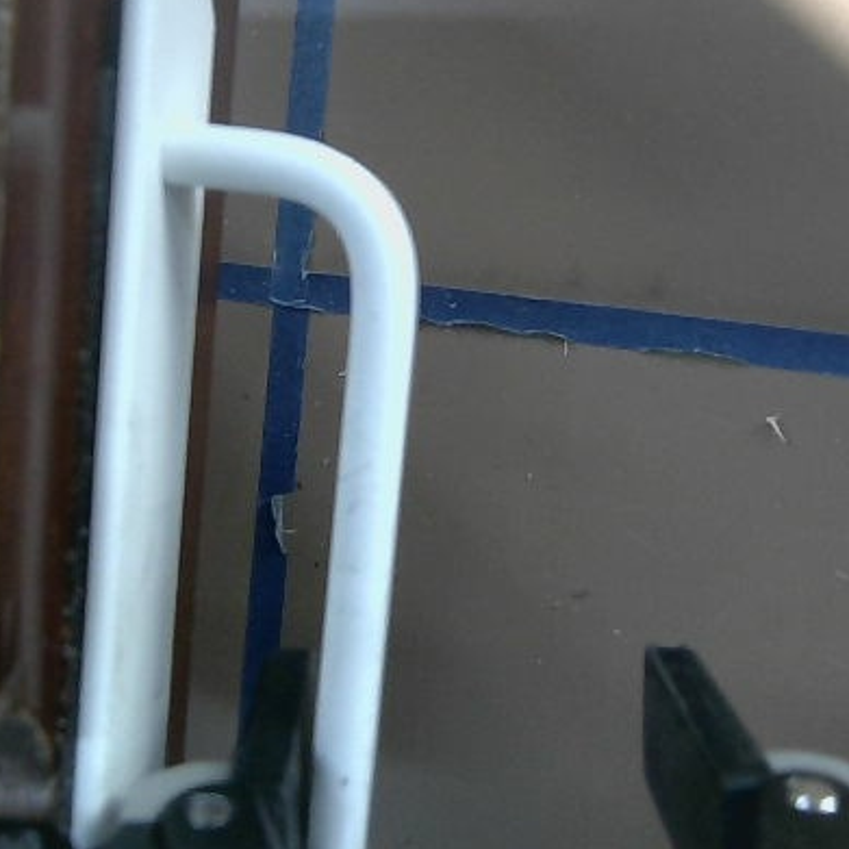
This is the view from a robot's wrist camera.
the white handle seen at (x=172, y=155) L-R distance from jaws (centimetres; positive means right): -4
